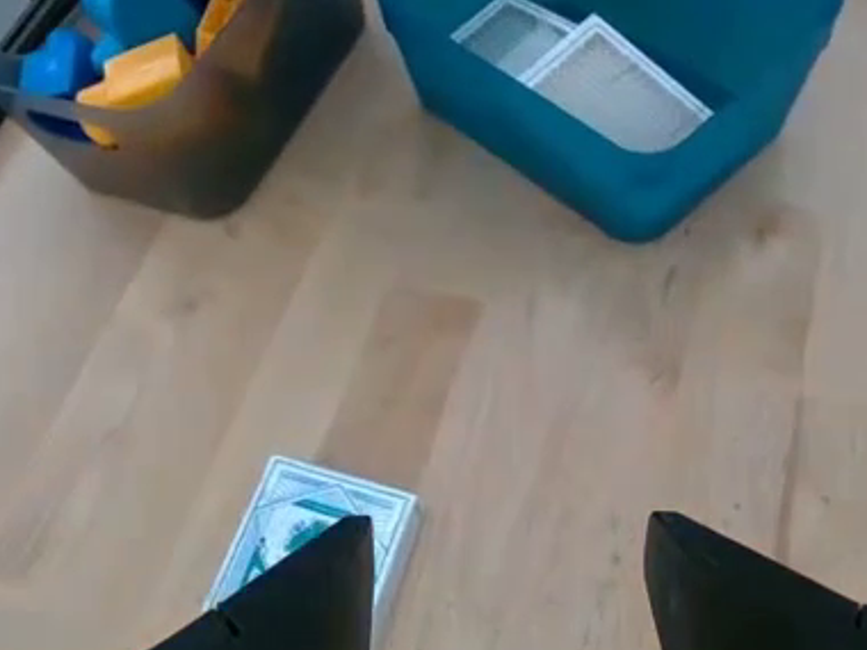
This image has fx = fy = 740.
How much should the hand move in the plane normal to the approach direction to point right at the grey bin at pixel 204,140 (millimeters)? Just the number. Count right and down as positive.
(-123, -56)
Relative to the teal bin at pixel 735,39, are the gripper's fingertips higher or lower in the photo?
Lower
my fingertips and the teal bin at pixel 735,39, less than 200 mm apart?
No
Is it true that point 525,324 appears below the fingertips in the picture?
No
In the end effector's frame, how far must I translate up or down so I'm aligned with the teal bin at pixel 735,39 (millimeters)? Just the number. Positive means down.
-101
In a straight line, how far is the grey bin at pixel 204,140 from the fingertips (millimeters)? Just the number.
313
